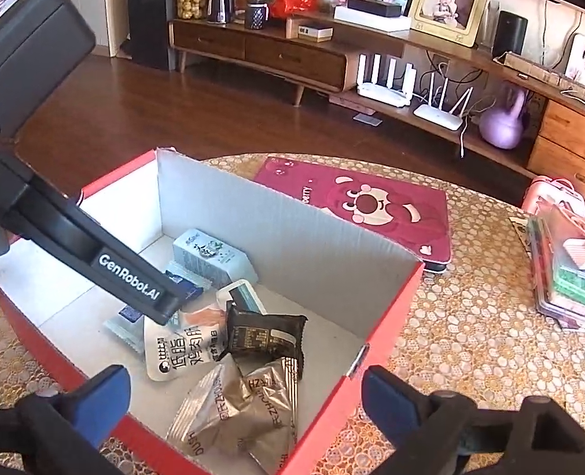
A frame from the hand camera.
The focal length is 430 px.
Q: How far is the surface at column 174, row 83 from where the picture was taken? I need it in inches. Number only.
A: 91.0
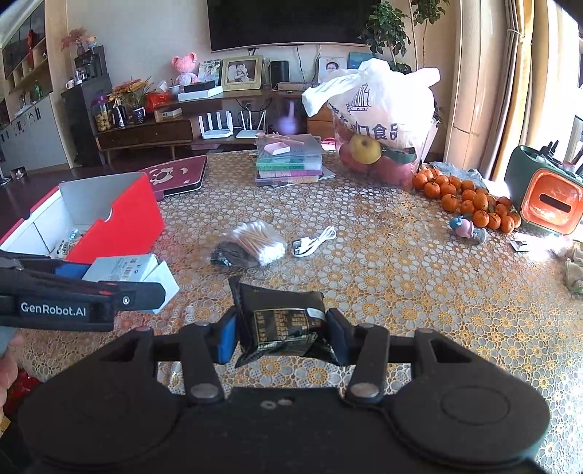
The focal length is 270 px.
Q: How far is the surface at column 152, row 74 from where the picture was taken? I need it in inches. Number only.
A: 70.9
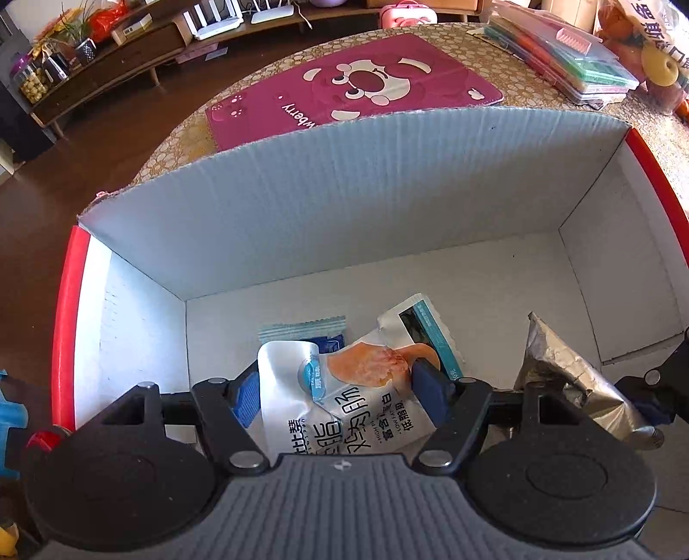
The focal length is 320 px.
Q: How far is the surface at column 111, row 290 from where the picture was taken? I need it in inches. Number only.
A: 5.2
